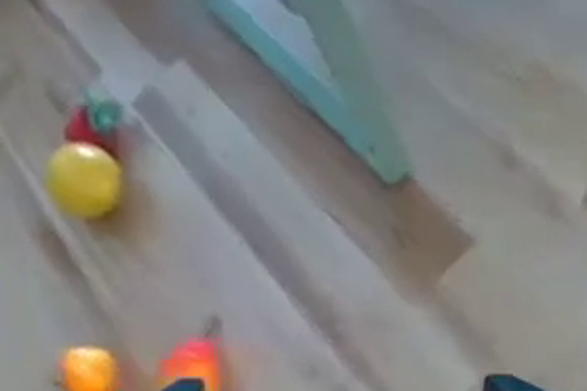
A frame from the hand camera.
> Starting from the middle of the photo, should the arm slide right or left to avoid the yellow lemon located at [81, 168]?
Right.
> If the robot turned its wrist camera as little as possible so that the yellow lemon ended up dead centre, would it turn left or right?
Left.
